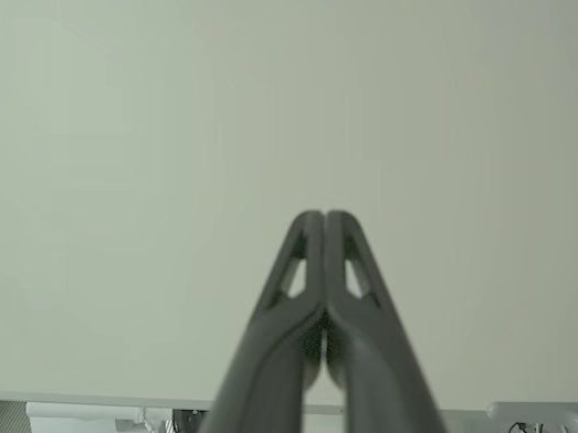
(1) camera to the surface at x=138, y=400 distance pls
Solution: 1.032 metres.
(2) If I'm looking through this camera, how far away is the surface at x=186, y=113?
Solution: 0.739 metres.
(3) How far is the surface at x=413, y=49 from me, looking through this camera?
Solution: 0.665 metres.
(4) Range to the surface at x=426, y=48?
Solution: 0.663 metres.
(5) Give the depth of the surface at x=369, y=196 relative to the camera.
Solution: 0.776 metres.
